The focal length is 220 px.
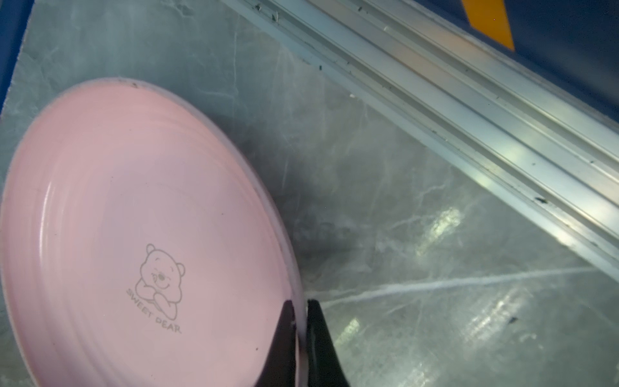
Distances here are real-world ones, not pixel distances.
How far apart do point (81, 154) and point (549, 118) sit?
0.800 feet

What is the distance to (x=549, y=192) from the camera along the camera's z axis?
89mm

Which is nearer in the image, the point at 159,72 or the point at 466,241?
the point at 466,241

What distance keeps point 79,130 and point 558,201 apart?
0.24 meters

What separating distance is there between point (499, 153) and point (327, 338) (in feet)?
0.33

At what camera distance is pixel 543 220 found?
0.292ft

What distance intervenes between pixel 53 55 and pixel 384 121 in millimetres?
221

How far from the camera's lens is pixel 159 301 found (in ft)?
0.45

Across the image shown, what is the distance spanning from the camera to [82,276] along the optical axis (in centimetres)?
15.0

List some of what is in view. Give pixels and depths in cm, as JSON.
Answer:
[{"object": "pink plate", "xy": [134, 218], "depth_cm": 13.5}]

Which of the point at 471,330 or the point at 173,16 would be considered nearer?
the point at 471,330

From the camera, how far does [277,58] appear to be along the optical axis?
0.11m

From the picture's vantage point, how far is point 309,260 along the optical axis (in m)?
0.11

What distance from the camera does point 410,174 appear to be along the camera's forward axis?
0.10 meters

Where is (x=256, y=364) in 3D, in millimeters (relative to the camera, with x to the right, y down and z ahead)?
(-25, 91, 118)

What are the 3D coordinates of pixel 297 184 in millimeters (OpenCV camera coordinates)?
(-2, -1, 111)

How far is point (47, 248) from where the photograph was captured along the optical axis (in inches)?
5.84

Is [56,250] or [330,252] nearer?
[330,252]
